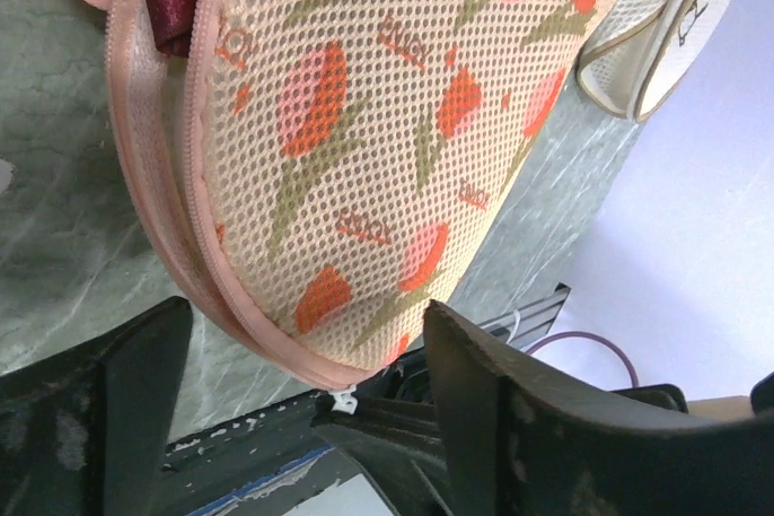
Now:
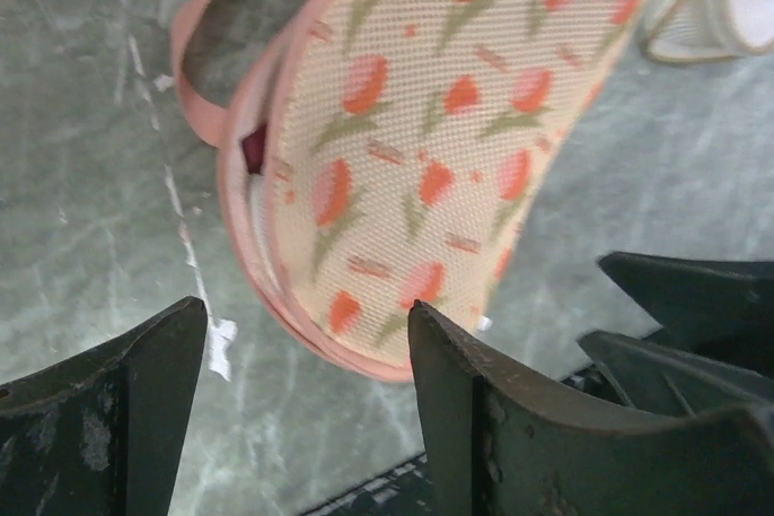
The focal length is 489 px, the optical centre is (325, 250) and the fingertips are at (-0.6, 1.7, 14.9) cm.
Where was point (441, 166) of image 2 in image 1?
[470, 79]
